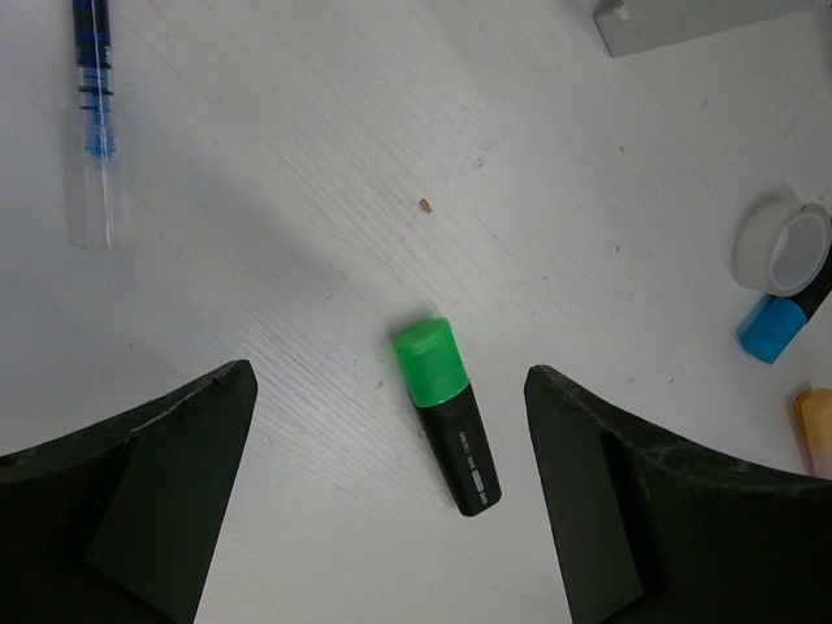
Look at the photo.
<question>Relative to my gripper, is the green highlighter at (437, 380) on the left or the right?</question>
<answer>Relative to the gripper, the green highlighter at (437, 380) is on the right.</answer>
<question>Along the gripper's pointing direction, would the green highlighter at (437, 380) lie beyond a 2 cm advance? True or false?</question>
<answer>True.</answer>
